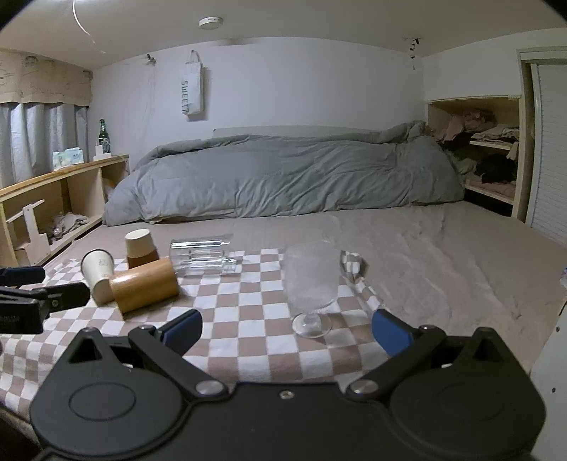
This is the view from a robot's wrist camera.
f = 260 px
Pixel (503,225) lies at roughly 0.859 m from the camera.
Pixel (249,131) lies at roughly 1.377 m from the camera.
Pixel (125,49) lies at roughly 0.944 m from the camera.
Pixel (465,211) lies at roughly 1.083 m from the camera.
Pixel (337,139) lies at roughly 1.368 m from the camera.
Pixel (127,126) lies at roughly 1.256 m from the camera.
